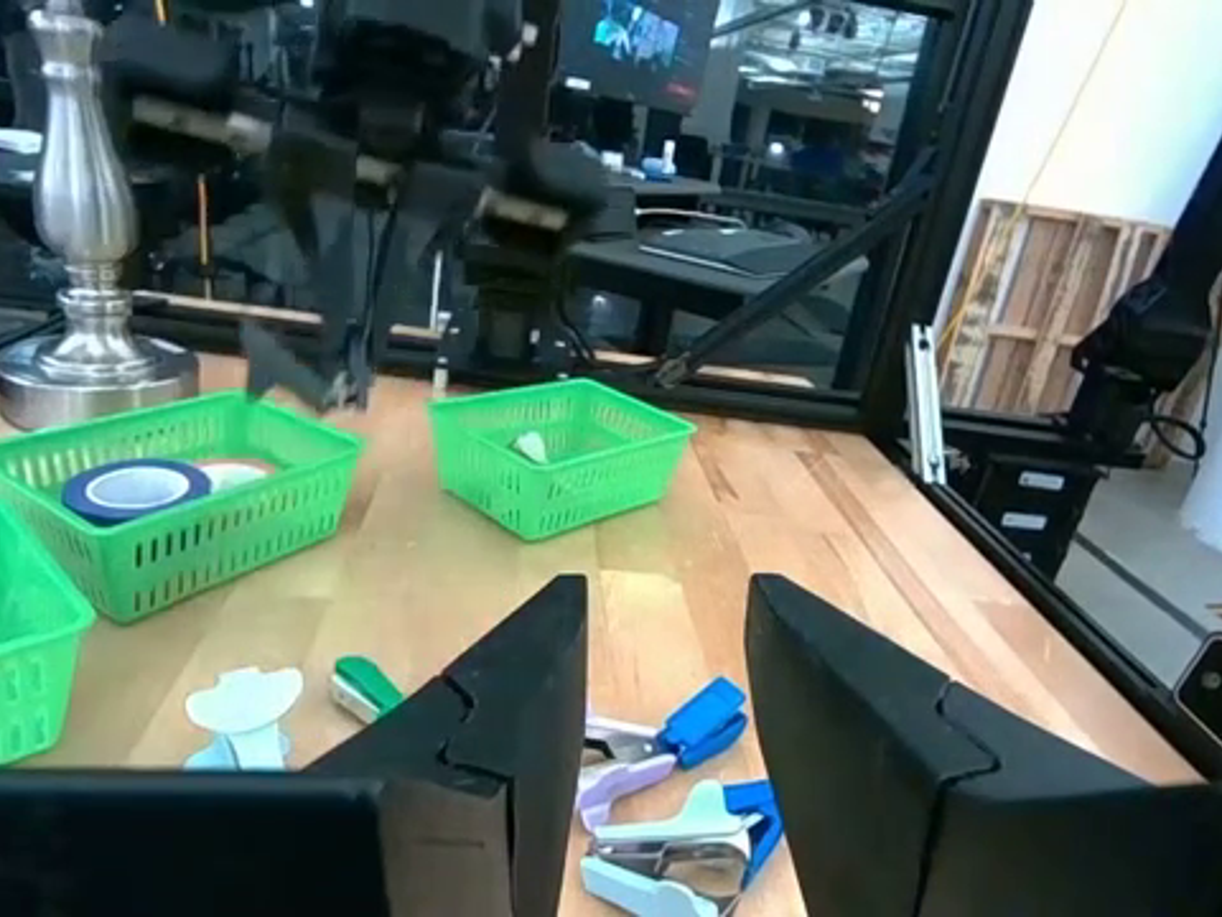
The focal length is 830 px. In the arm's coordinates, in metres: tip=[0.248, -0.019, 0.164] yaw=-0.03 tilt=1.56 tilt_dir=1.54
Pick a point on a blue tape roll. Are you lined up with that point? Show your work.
Blue tape roll: pixel (136, 485)
Where the gripper would land if lowered straight down: below the picture
Gap right in the picture ≈ -0.214 m
Gap up in the picture ≈ 0.278 m
Picture right, in the arm's axes = (cos(yaw), sin(yaw)) = (cos(-0.03), sin(-0.03)) = (1.000, -0.030)
Picture up, in the arm's axes = (-sin(yaw), cos(yaw)) = (0.030, 1.000)
Move = gap right × picture right + gap up × picture up = -0.214 × (1.000, -0.030) + 0.278 × (0.030, 1.000) = (-0.206, 0.284) m
Target = tip + move = (0.248, -0.019) + (-0.206, 0.284) = (0.042, 0.265) m
Length of the move = √((-0.206)² + 0.284²) = 0.351 m
Lined up (within 0.02 m)? 0.351 ≥ 0.02, so no
